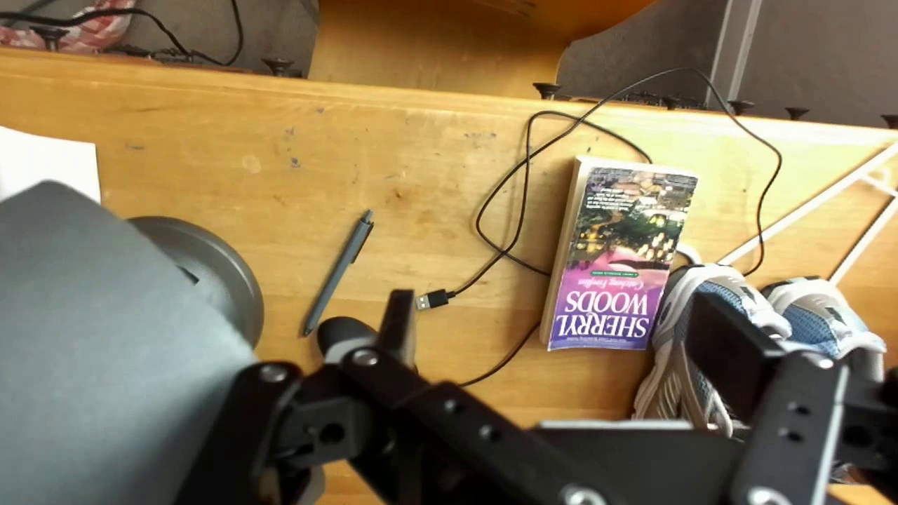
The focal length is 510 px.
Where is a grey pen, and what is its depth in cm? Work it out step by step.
Pixel: (363, 226)
Edges: (305, 335), (372, 211)
Size in pixels = √((372 - 305)² + (335 - 211)²) = 141 px
Actual size ≈ 13.7 cm
Depth = focal length × actual size / size in pixels = 510 × 13.7 / 141 = 49.6 cm
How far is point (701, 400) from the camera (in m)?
0.435
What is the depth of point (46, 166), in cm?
42.2
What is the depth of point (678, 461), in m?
0.087
